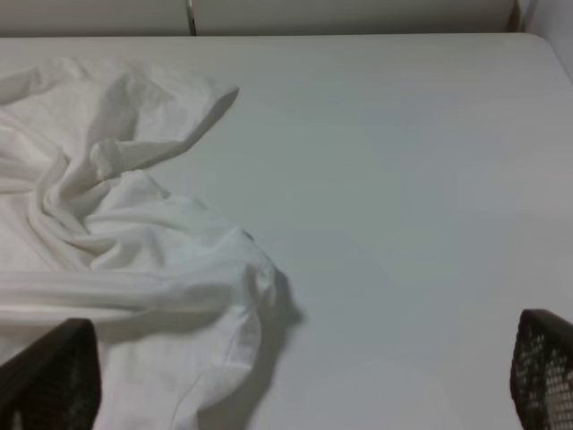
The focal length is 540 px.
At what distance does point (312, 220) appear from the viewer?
0.441 meters

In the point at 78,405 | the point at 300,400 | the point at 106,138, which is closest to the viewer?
the point at 78,405

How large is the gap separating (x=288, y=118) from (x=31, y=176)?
241mm

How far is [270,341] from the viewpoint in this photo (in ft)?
1.204

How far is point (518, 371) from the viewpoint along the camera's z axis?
0.388 ft

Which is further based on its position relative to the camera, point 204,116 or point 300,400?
point 204,116

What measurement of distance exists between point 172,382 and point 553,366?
0.281 metres

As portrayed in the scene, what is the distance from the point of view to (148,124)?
52.6cm

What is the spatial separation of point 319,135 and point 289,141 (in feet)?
0.096

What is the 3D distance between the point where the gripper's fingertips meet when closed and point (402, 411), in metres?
0.241

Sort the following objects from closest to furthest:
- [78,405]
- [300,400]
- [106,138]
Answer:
1. [78,405]
2. [300,400]
3. [106,138]

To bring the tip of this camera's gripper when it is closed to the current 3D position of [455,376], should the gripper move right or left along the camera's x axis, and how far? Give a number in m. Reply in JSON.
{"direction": "right", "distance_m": 0.105}

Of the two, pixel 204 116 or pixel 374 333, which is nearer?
pixel 374 333

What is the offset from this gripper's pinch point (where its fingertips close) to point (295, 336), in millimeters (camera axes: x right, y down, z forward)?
(3, 50, 249)

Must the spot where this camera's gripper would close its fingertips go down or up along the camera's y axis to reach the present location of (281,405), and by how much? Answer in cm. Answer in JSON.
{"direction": "down", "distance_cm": 8.5}

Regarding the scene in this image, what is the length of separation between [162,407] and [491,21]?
59.1 centimetres

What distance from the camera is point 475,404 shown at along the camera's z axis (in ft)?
1.106

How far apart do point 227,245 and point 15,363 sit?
0.322 metres

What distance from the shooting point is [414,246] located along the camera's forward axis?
42.2cm

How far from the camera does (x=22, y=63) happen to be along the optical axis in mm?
603

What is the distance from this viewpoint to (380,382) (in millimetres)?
347

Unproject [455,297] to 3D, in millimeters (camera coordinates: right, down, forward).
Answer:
(123, 57, 390)

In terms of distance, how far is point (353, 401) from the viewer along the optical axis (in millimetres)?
339

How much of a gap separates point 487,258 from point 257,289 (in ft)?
0.586

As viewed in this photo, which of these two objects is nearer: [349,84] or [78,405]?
[78,405]

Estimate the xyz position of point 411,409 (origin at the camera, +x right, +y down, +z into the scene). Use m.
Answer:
(0.078, 0.118, 0.335)

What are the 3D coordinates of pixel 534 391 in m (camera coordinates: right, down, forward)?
(0.051, 0.035, 0.111)
